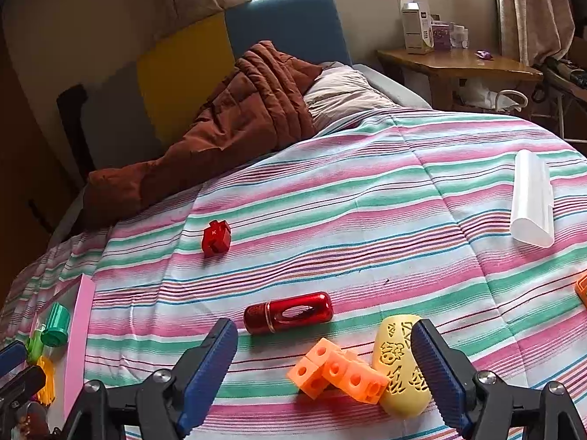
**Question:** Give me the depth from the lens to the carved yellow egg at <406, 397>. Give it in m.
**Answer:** Roughly 0.136 m from the viewpoint.

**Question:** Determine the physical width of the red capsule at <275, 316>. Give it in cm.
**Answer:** Close to 2.3 cm.

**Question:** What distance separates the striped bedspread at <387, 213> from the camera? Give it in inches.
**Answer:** Around 11.0 in.

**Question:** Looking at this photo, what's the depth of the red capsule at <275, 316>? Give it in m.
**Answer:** Approximately 0.201 m.

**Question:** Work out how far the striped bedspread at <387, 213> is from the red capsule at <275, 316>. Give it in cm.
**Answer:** Around 15.9 cm.

